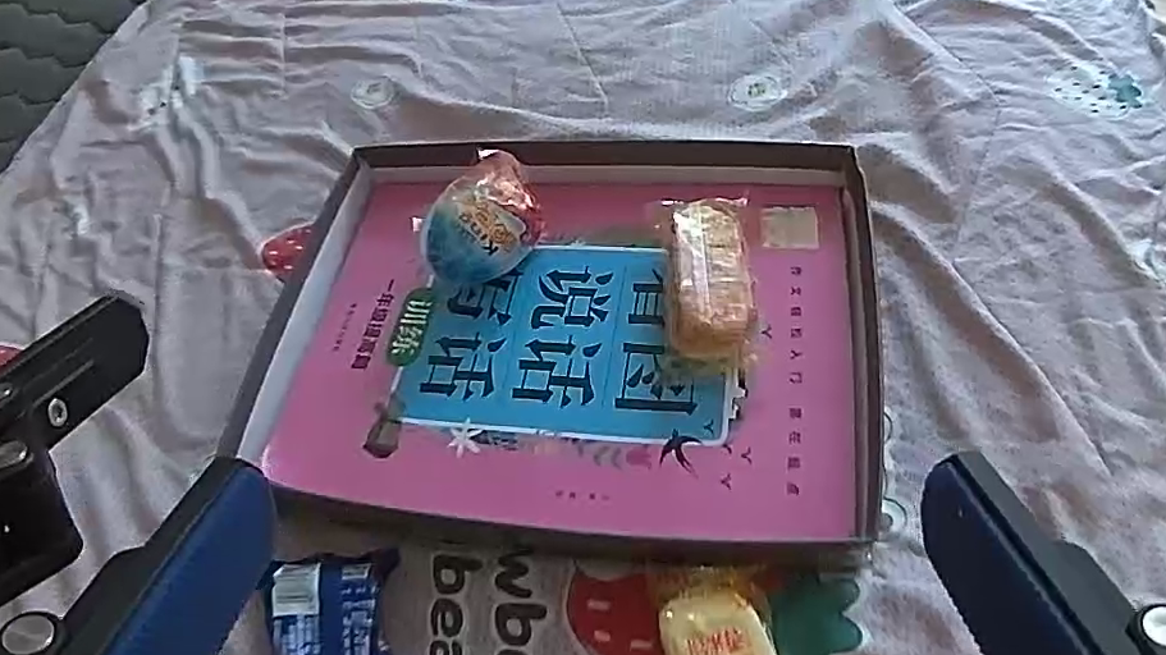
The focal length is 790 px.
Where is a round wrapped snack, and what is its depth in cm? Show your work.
Pixel: (484, 219)
Edge pixels: (430, 271), (528, 185)
Apparent size = √((528 - 430)² + (271 - 185)²) = 130 px
Real size ≈ 6.9 cm
Distance from the camera = focal length · real size / apparent size = 790 · 6.9 / 130 = 41.9 cm
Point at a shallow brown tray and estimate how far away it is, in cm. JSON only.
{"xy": [868, 315], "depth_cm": 36.0}
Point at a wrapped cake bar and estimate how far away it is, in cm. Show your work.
Pixel: (710, 283)
Edge pixels: (668, 286), (753, 284)
Apparent size = √((753 - 668)² + (286 - 284)²) = 85 px
Real size ≈ 4.2 cm
Distance from the camera = focal length · real size / apparent size = 790 · 4.2 / 85 = 39.0 cm
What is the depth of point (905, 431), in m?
0.340
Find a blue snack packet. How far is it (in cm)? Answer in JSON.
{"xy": [337, 628], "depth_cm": 29.4}
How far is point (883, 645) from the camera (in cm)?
27.1
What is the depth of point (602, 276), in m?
0.422
